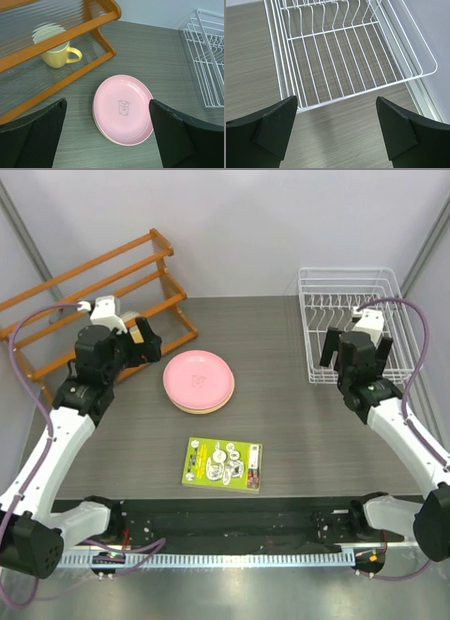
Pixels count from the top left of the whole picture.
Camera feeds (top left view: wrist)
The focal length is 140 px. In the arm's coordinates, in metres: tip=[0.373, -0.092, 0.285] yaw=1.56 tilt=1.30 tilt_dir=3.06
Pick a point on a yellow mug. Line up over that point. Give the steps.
Yellow mug: pixel (57, 56)
Going straight down, the gripper lands at: (85, 128)
Offset right in the picture: about -0.089 m
Offset up in the picture: about 0.156 m
Picture right, in the arm's axes = (cos(yaw), sin(yaw)) = (cos(1.56), sin(1.56)) = (0.011, 1.000)
Picture up, in the arm's axes = (-sin(yaw), cos(yaw)) = (-1.000, 0.011)
Move = offset right * picture right + offset up * picture up = -0.089 * (0.011, 1.000) + 0.156 * (-1.000, 0.011) = (-0.157, -0.087) m
Target = tip + move = (0.373, -0.092) + (-0.157, -0.087) = (0.216, -0.179) m
Length of the move = sqrt((-0.157)^2 + (-0.087)^2) = 0.179 m
Lined up to begin with (within 0.02 m)? 0.179 >= 0.02, so no
